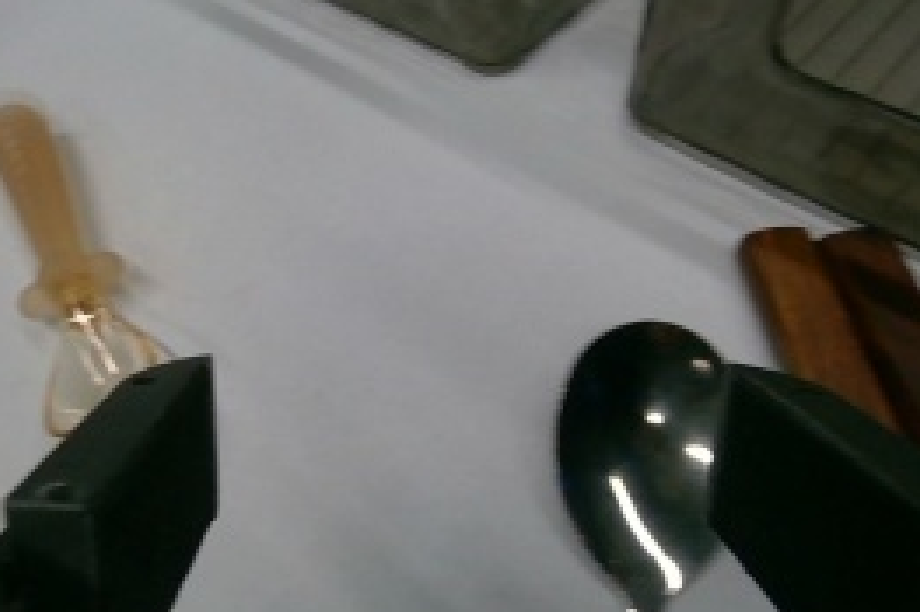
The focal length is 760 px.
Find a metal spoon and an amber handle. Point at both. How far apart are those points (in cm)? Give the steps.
Metal spoon: pixel (641, 400), depth ≈ 14.3 cm
Amber handle: pixel (802, 306), depth ≈ 15.9 cm
Gap across the image ≈ 4.4 cm
Depth gap = 15.9 − 14.3 = 1.6 cm
Total distance = √(gap across the image² + depth gap²) = √(4.4² + 1.6²) = 4.7 cm
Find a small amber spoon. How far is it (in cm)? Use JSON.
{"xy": [106, 351], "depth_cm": 18.0}
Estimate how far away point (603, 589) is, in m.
0.139
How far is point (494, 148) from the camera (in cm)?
20.8
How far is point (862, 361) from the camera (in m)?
0.150
